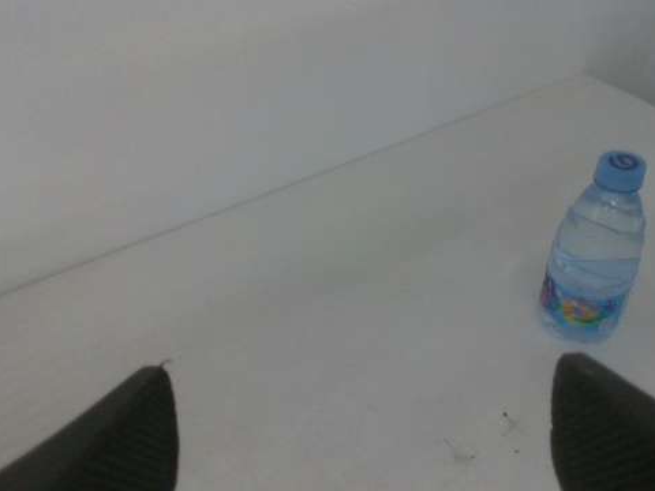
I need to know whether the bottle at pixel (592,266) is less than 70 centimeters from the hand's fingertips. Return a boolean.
true
